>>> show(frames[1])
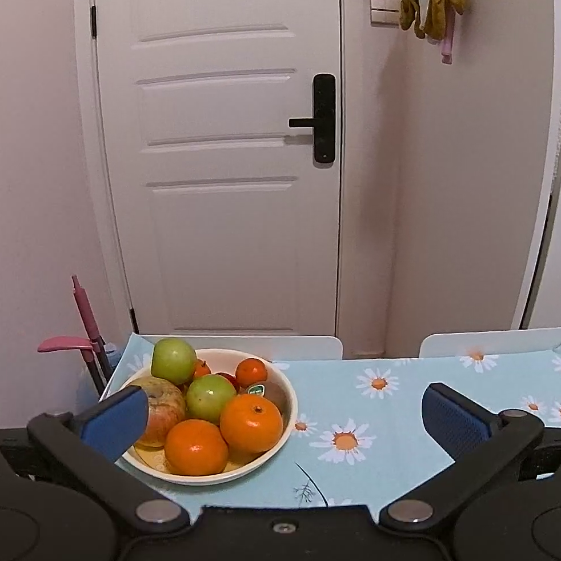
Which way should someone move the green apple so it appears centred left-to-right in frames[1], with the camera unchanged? right
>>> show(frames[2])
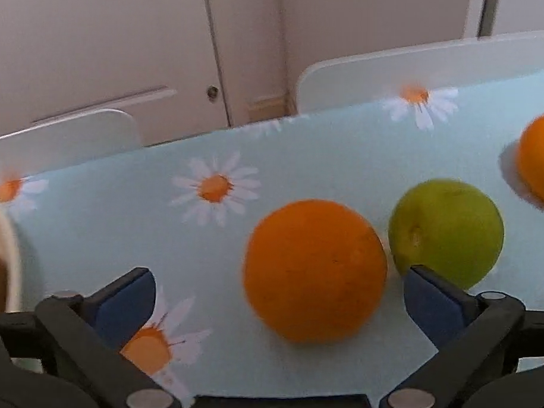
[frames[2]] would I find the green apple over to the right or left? right
